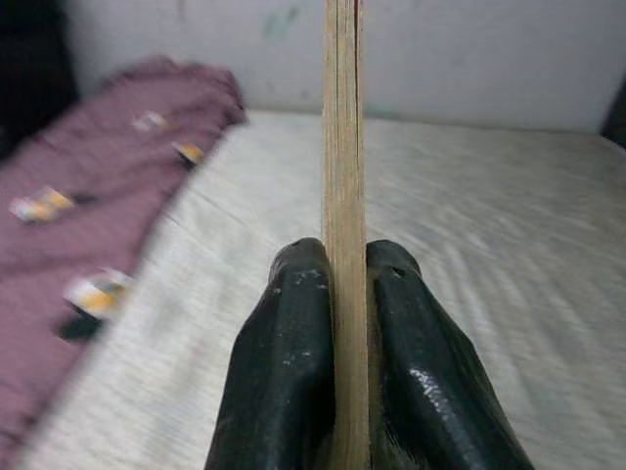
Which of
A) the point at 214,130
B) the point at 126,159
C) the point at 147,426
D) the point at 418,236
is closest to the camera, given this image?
the point at 147,426

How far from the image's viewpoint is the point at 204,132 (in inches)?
41.61

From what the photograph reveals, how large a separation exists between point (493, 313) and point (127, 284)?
0.560m

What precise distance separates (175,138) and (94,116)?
26.1 cm

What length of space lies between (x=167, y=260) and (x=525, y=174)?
0.897 m

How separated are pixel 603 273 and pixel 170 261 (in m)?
0.759

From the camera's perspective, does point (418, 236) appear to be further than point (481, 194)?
No

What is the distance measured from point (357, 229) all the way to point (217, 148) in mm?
1047

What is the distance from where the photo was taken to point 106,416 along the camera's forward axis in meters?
0.442

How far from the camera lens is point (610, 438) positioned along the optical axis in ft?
1.482

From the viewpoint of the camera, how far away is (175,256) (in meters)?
0.683

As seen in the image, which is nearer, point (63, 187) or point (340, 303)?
point (340, 303)

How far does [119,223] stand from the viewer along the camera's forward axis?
0.712 m

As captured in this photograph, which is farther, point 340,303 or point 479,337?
point 479,337

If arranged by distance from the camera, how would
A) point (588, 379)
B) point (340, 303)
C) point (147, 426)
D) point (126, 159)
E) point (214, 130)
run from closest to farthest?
1. point (340, 303)
2. point (147, 426)
3. point (588, 379)
4. point (126, 159)
5. point (214, 130)

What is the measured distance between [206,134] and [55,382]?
0.738 m

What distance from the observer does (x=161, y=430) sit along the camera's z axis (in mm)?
432

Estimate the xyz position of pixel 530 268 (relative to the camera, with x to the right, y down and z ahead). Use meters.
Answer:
(0.382, 0.063, 0.705)

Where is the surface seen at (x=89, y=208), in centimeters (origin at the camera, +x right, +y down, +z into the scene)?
(-42.9, -4.8, 75.4)

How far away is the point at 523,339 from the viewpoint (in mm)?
567

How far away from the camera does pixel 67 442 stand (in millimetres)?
419

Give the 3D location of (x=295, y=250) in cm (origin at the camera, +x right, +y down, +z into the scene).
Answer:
(-0.4, 0.4, 8.7)

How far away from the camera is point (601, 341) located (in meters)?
0.573
